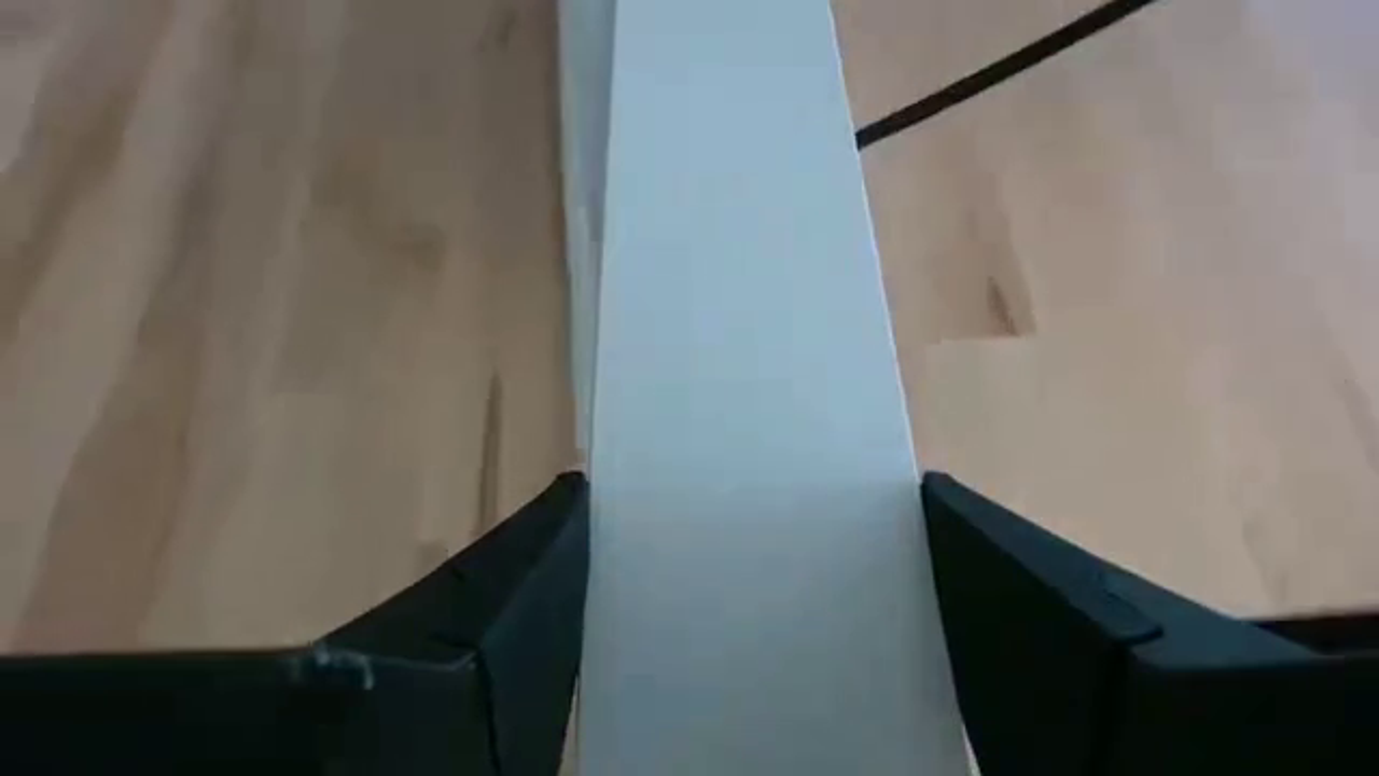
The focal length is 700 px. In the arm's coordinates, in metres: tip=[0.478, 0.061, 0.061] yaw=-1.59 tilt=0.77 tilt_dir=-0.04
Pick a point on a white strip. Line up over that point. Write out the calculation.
White strip: pixel (768, 660)
Where the gripper would land: (758, 509)
Offset right in the image ≈ -0.001 m
Offset up in the image ≈ -0.022 m
Image right, in the arm's axes = (cos(yaw), sin(yaw)) = (cos(-1.59), sin(-1.59)) = (-0.019, -1.000)
Image up, in the arm's axes = (-sin(yaw), cos(yaw)) = (1.000, -0.019)
Move = offset right × image right + offset up × image up = -0.001 × (-0.019, -1.000) + (-0.022) × (1.000, -0.019) = (-0.022, 0.001) m
New position = tip + move = (0.478, 0.061) + (-0.022, 0.001) = (0.456, 0.062) m
Length of the move = √((-0.022)² + 0.001²) = 0.022 m
Already lined up (within 0.02 m)? 0.022 ≥ 0.02, so no
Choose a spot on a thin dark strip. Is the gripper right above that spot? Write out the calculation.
Thin dark strip: pixel (893, 126)
Where the gripper would land: (758, 509)
Offset right in the image ≈ 0.057 m
Offset up in the image ≈ 0.148 m
Image right, in the arm's axes = (cos(yaw), sin(yaw)) = (cos(-1.59), sin(-1.59)) = (-0.019, -1.000)
Image up, in the arm's axes = (-sin(yaw), cos(yaw)) = (1.000, -0.019)
Move = offset right × image right + offset up × image up = 0.057 × (-0.019, -1.000) + 0.148 × (1.000, -0.019) = (0.147, -0.060) m
New position = tip + move = (0.478, 0.061) + (0.147, -0.060) = (0.625, 0.001) m
Length of the move = √(0.147² + (-0.060)²) = 0.159 m
Lined up (within 0.02 m)? 0.159 ≥ 0.02, so no
